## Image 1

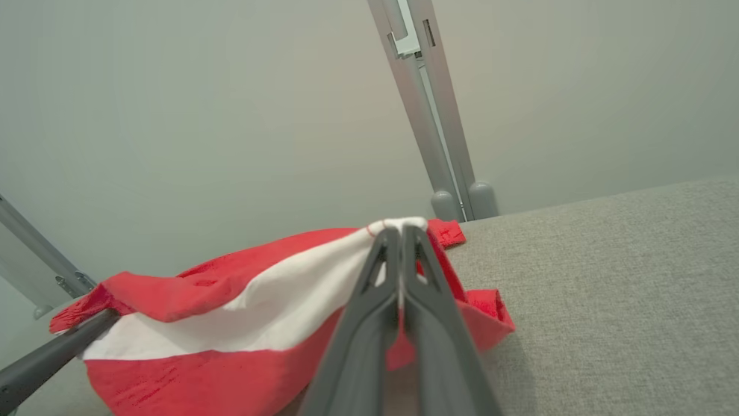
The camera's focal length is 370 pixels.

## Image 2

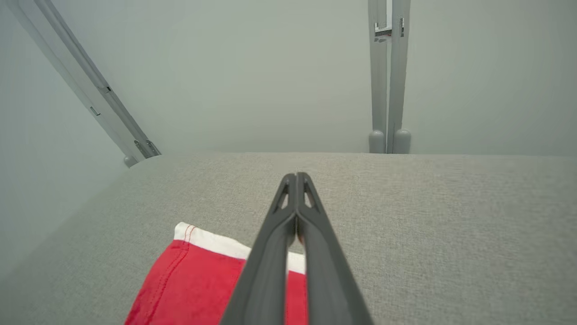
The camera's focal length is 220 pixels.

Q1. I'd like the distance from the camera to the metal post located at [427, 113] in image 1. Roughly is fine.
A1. Roughly 22 in.

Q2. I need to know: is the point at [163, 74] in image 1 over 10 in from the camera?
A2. yes

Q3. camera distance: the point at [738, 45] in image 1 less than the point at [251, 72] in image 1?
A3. yes

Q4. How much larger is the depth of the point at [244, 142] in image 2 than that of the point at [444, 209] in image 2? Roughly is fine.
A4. It's 23 in farther away.

